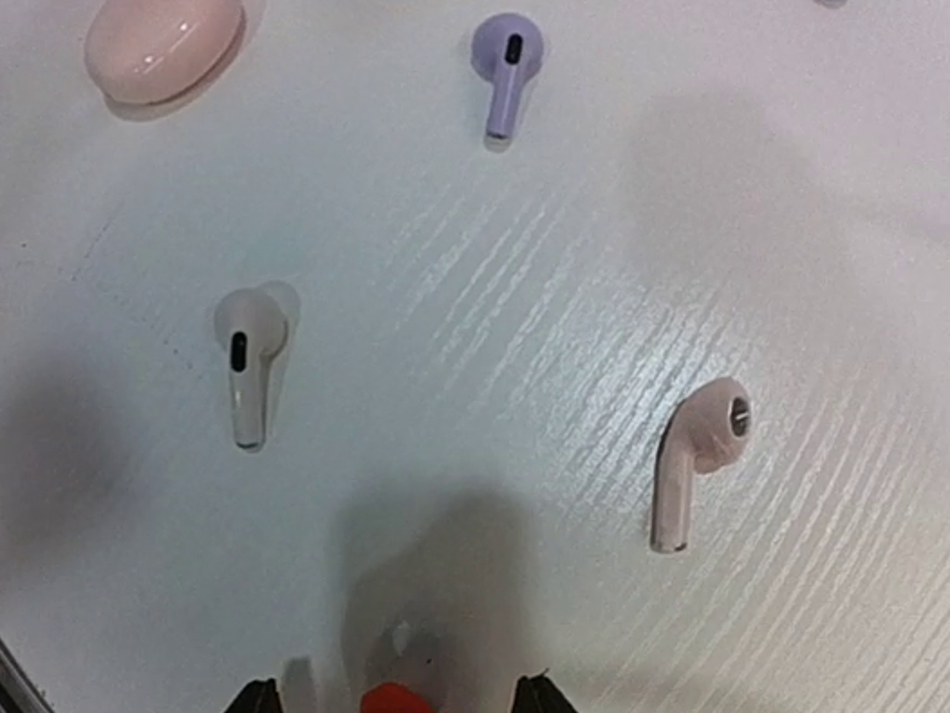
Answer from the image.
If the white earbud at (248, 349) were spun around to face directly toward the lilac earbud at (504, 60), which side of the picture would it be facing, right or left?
right
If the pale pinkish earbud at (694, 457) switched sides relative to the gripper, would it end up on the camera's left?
yes
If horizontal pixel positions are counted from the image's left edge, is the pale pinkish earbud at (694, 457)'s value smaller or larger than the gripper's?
larger
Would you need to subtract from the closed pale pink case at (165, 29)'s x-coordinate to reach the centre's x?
no
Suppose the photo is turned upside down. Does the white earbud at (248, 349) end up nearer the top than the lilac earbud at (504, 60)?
yes
